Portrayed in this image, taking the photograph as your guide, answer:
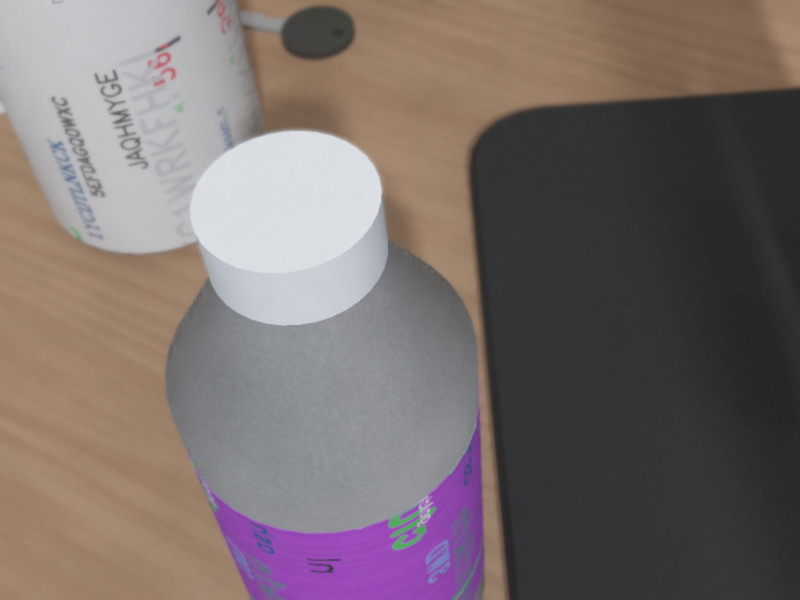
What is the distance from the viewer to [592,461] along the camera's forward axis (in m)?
0.292

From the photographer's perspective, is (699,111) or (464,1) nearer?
(699,111)

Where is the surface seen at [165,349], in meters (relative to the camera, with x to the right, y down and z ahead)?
(-0.069, 0.015, 0.336)

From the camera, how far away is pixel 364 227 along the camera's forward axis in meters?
0.172

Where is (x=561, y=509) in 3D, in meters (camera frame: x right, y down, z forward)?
(0.040, 0.052, 0.284)

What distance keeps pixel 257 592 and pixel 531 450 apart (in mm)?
86

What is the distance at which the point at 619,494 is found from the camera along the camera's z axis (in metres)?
0.286

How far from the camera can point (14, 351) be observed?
0.340 m

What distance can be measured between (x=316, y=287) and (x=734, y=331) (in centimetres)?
17.6

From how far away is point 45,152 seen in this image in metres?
0.326

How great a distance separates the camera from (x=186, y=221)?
1.138 feet

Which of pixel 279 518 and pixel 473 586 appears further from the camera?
pixel 473 586

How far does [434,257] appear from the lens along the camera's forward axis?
13.80 inches

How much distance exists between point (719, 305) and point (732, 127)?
0.237ft

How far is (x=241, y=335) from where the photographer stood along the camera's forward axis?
0.608 feet

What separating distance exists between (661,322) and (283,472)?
0.516 ft

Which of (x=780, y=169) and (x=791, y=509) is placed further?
(x=780, y=169)
